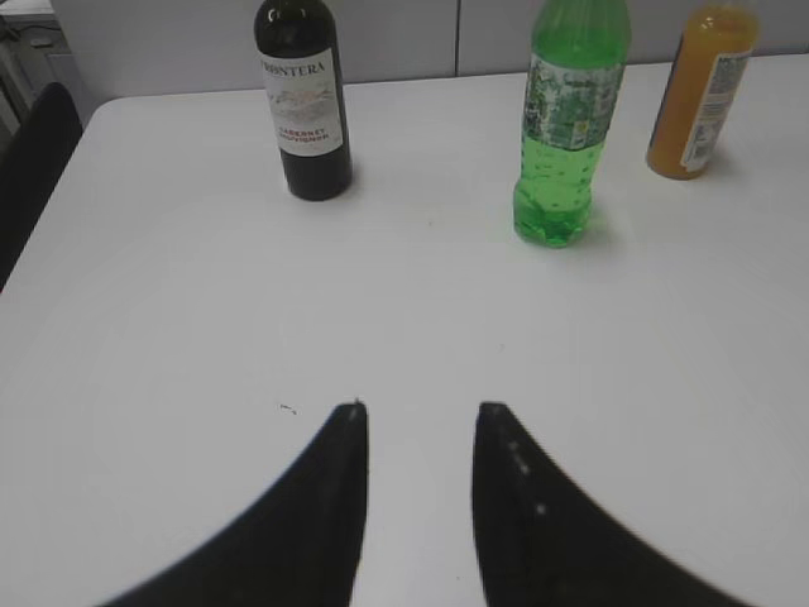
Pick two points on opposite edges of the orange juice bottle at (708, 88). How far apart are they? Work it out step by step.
Physical span ~ 5.2 cm
Endpoints: (671, 75), (733, 98)
Span in pixels = sqrt((733 - 671)**2 + (98 - 75)**2) = 66 px
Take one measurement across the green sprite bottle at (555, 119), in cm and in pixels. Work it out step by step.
Physical span ~ 5.7 cm
Endpoints: (524, 116), (608, 126)
Span in pixels = sqrt((608 - 524)**2 + (126 - 116)**2) = 85 px
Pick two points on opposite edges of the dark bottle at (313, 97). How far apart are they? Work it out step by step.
Physical span ~ 5.8 cm
Endpoints: (269, 103), (342, 94)
Span in pixels = sqrt((342 - 269)**2 + (103 - 94)**2) = 74 px
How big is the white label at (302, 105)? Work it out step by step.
Physical span ~ 8.1 cm
Endpoints: (296, 59), (309, 155)
Span in pixels = sqrt((309 - 296)**2 + (155 - 59)**2) = 97 px
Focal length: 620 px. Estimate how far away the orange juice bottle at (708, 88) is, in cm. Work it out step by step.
Distance = focal length * physical span / span in pixels = 620 * 5.2 / 66 = 48.8 cm
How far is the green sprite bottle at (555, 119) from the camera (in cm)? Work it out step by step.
Distance = focal length * physical span / span in pixels = 620 * 5.7 / 85 = 41.6 cm
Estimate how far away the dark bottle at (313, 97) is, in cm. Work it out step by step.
Distance = focal length * physical span / span in pixels = 620 * 5.8 / 74 = 48.6 cm
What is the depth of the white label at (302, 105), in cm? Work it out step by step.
Distance = focal length * physical span / span in pixels = 620 * 8.1 / 97 = 51.8 cm
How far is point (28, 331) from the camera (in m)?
0.452
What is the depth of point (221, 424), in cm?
39.8
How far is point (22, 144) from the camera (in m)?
0.618
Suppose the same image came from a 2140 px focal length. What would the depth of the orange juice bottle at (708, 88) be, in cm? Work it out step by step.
Distance = focal length * physical span / span in pixels = 2140 * 5.2 / 66 = 168.6 cm
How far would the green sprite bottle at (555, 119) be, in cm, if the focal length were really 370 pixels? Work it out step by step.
Distance = focal length * physical span / span in pixels = 370 * 5.7 / 85 = 24.8 cm
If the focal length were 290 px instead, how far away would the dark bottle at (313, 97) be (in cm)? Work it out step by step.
Distance = focal length * physical span / span in pixels = 290 * 5.8 / 74 = 22.7 cm
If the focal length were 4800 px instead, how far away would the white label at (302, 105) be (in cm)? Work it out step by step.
Distance = focal length * physical span / span in pixels = 4800 * 8.1 / 97 = 400.8 cm
